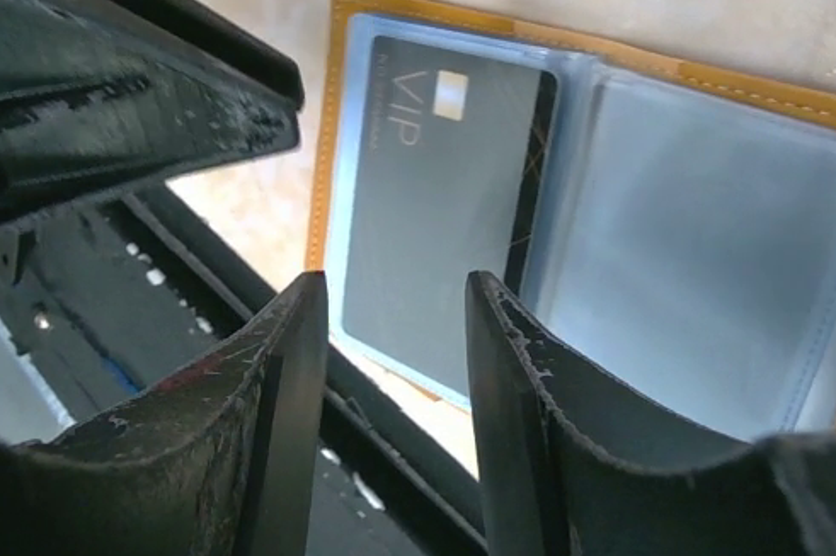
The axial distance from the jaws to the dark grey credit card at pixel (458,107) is 1.9 inches.
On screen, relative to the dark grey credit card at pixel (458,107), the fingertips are lower.
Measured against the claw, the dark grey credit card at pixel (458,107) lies right.
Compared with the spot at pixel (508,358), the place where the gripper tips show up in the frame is higher.
